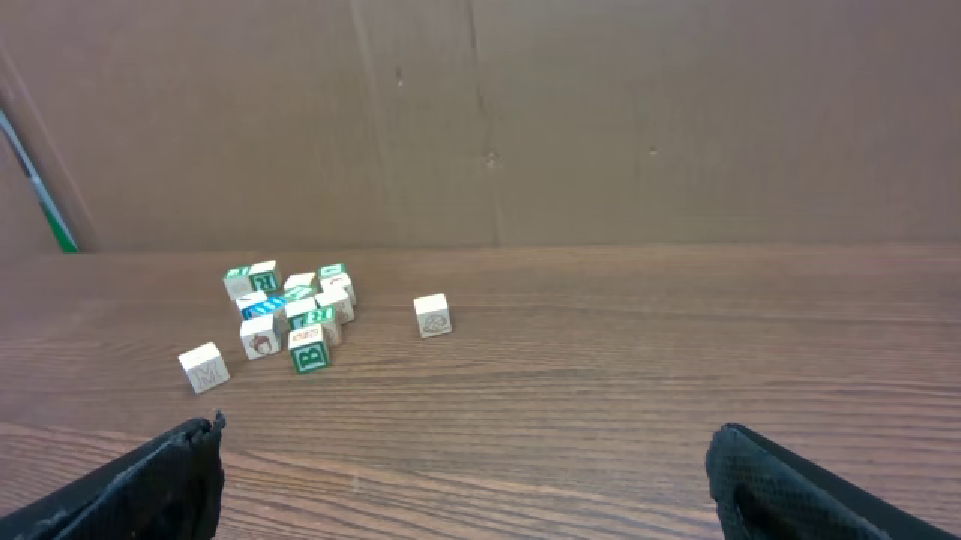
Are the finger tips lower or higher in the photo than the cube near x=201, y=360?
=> lower
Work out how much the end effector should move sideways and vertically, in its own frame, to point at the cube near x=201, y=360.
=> left: 247 mm; down: 183 mm
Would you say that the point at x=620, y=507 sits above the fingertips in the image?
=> no
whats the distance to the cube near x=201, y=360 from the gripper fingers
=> 419 mm
